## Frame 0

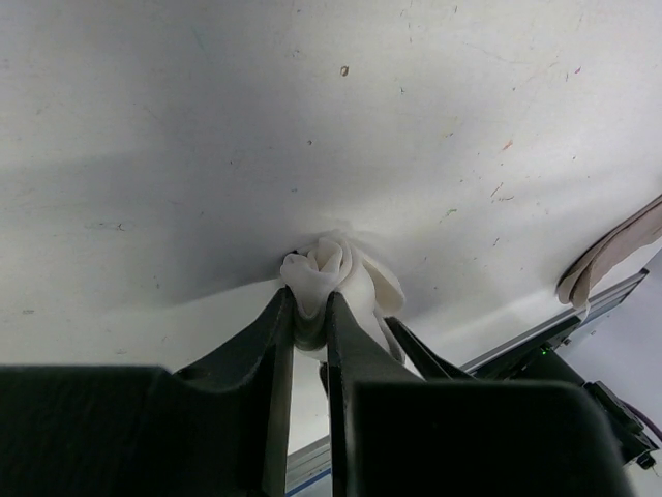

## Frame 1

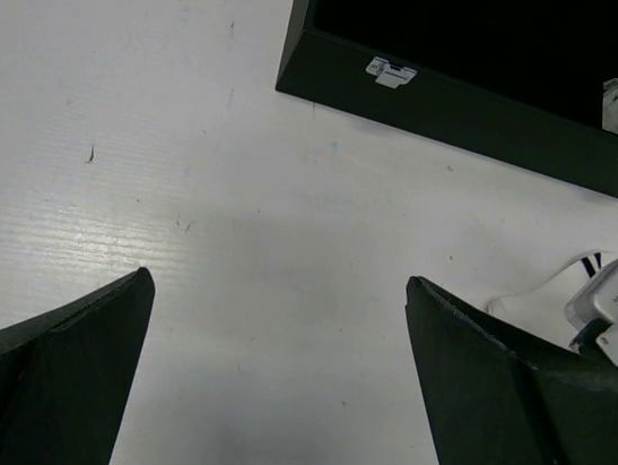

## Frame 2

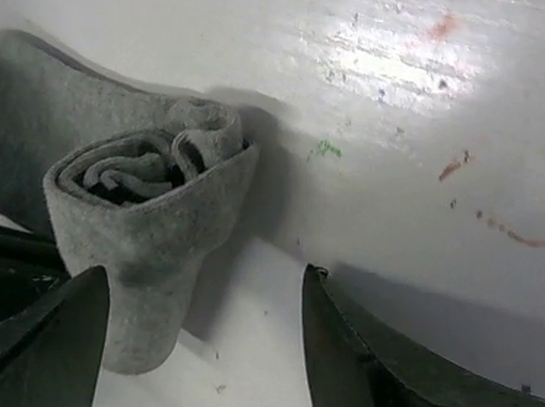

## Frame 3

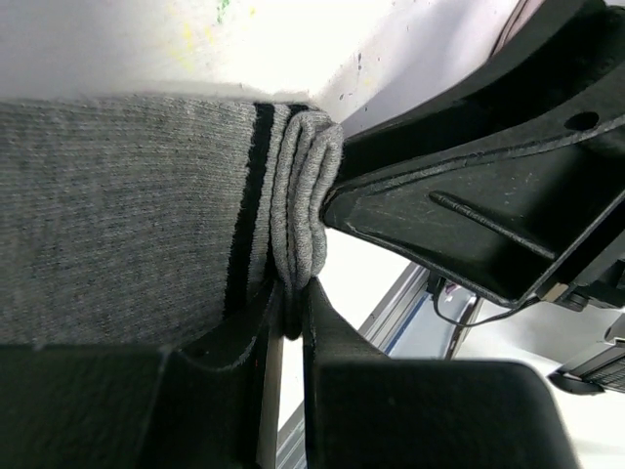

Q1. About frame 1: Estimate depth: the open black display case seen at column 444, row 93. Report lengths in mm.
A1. 306

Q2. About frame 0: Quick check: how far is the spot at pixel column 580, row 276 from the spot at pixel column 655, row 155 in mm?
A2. 122

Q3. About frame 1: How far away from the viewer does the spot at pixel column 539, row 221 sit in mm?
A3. 395

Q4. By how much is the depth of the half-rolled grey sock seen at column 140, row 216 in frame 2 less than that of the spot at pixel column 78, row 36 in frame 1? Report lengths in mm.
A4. 166

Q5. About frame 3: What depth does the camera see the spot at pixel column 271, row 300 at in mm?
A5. 114

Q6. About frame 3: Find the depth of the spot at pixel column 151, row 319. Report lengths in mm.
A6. 113

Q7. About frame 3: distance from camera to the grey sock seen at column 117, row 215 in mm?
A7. 95

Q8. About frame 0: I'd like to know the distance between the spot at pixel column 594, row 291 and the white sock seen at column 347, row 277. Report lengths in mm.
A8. 485

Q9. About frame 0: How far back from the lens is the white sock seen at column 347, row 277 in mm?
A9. 155

